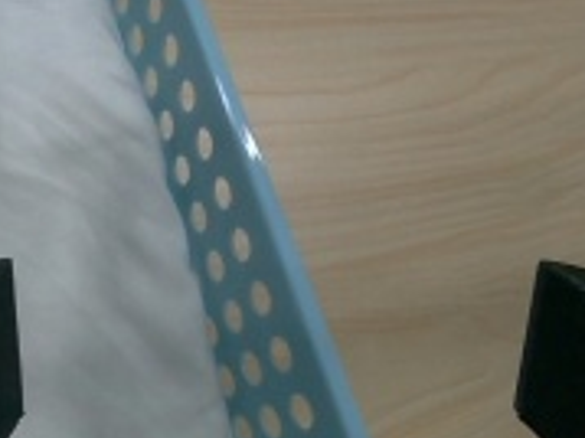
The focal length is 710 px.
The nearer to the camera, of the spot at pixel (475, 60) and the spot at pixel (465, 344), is the spot at pixel (465, 344).
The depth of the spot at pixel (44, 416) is 0.190 meters.
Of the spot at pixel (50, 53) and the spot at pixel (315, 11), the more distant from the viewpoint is the spot at pixel (315, 11).
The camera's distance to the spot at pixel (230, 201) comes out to 0.188 meters.
